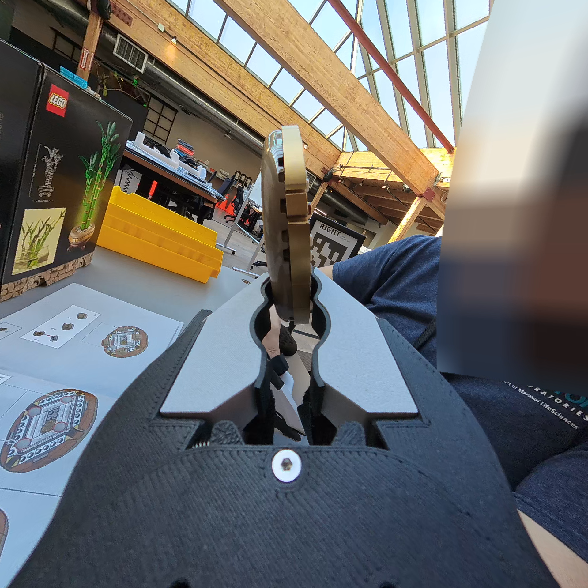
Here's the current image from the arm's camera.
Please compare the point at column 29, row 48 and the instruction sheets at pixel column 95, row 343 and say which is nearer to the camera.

The instruction sheets at pixel column 95, row 343 sits closer.

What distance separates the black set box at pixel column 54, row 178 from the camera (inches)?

11.5 in or so.

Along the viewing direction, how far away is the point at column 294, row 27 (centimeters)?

Somewhere near 351.5 cm.

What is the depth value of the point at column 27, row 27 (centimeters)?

Looks like 489.6 cm.

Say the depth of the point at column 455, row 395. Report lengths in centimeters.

Approximately 6.8 cm.

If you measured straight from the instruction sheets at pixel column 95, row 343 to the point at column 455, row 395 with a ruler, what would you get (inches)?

About 15.2 in apart.

